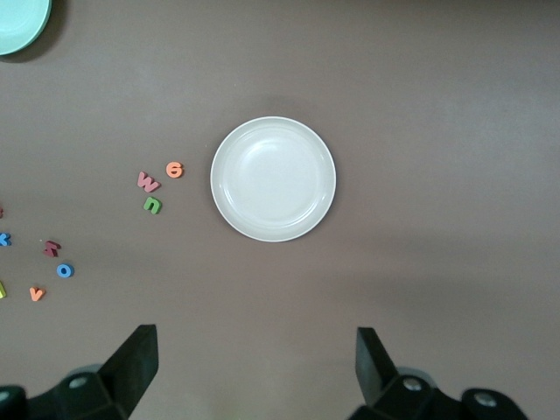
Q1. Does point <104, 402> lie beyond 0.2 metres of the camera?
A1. no

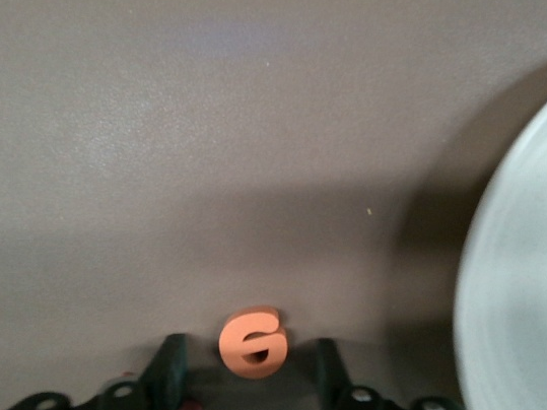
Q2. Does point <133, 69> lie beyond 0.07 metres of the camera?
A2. yes

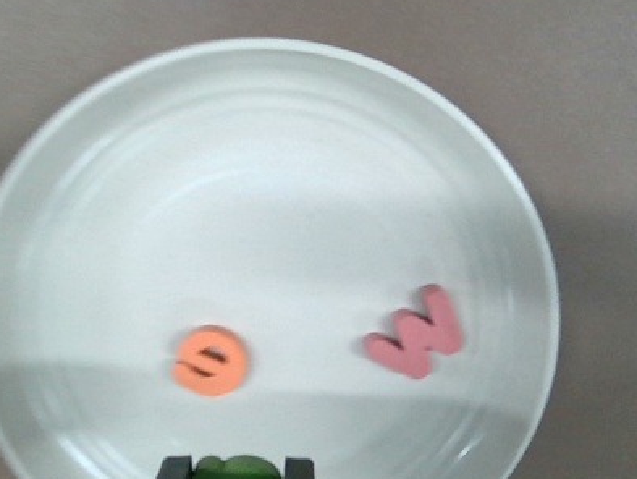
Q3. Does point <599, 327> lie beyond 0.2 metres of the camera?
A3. yes

